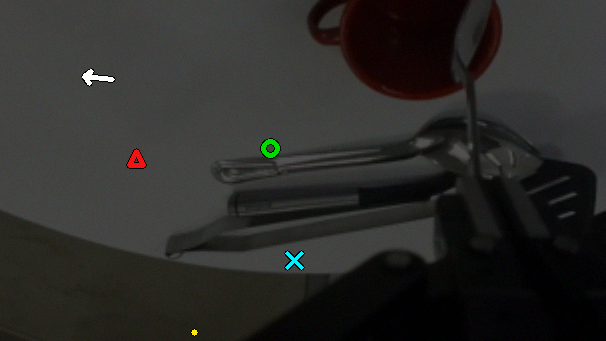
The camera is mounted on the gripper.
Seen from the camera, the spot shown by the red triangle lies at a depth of 55.0 cm.
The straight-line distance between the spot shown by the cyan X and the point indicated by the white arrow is 26.9 cm.
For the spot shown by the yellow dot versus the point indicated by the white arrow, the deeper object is the spot shown by the yellow dot.
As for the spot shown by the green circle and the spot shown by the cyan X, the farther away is the spot shown by the cyan X.
